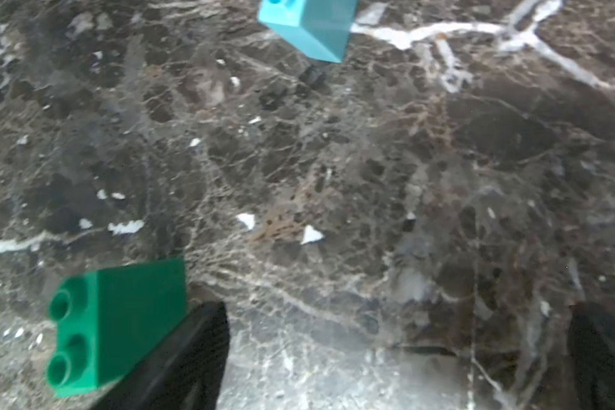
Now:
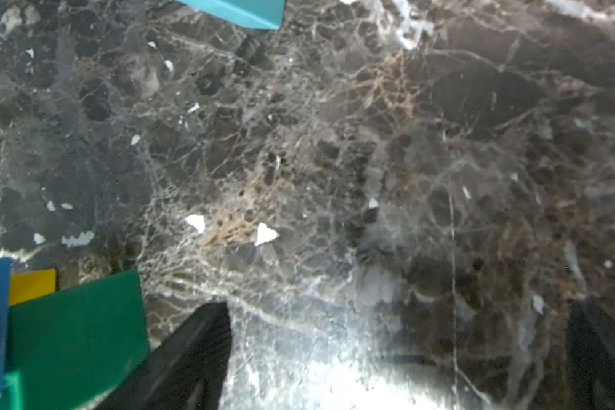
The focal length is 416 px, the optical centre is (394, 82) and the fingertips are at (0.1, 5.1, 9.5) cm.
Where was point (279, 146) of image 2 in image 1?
[331, 160]
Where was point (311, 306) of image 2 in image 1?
[348, 300]
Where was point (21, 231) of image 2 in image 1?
[67, 215]
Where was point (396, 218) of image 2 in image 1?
[429, 229]
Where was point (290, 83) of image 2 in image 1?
[346, 108]
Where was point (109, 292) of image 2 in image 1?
[154, 276]
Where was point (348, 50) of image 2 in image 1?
[398, 87]
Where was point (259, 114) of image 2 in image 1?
[315, 131]
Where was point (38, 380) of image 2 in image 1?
[107, 341]
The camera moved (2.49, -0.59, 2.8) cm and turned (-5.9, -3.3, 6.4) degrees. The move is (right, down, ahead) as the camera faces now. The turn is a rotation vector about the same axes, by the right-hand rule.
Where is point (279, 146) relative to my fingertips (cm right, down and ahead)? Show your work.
Same point in image 1: (331, 160)
Lens distortion: small
Corrected for the turn = (331, 160) rotated by (5.9, 3.3, -6.4) degrees = (363, 121)
Parallax in x = 363 - 279 = 84 px
Pixels from centre = 363 - 394 = -31 px
Depth = (focal length × move right - pixels from centre × move ahead) / parallax = (416 × 2.49 - (-31) × 2.8) / 84 = (1035.84 - (-86.8)) / 84 = 1122.64 / 84 = 13.4 cm
Right of the camera ≈ -3.7 cm
Down from the camera ≈ 1.9 cm
From the fingertips = (right, down, depth) - fingertips = (-3.7, 1.9, 13.4) - (0.1, 5.1, 9.5) = (-3.8, -3.2, 3.9) cm
Would the fingertips close on that exact spot? no
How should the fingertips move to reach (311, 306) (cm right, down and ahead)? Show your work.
Same point in image 1: (348, 300)
Lens distortion: small
Corrected for the turn = (348, 300) rotated by (5.9, 3.3, -6.4) degrees = (395, 250)
Parallax in x = 395 - 311 = 84 px
Pixels from centre = 395 - 394 = 1 px
Depth = (focal length × move right - pixels from centre × move ahead) / parallax = (416 × 2.49 - 1 × 2.8) / 84 = (1035.84 - 2.8) / 84 = 1033.04 / 84 = 12.3 cm
Right of the camera ≈ -2.5 cm
Down from the camera ≈ 6.2 cm
From the fingertips = (right, down, depth) - fingertips = (-2.5, 6.2, 12.3) - (0.1, 5.1, 9.5) = (-2.6, 1.1, 2.8) cm
Would the fingertips close on that exact spot? no
